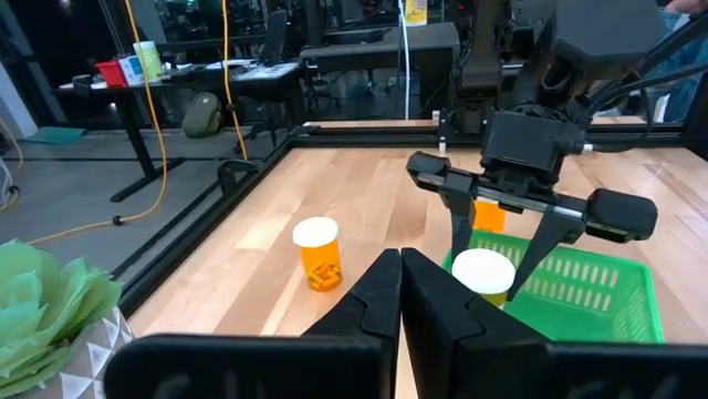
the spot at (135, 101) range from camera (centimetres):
255.2
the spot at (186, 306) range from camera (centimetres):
37.0
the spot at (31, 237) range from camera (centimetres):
214.4
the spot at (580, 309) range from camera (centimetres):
32.2
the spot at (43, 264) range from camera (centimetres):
18.8
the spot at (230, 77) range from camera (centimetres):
193.0
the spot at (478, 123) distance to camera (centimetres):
65.9
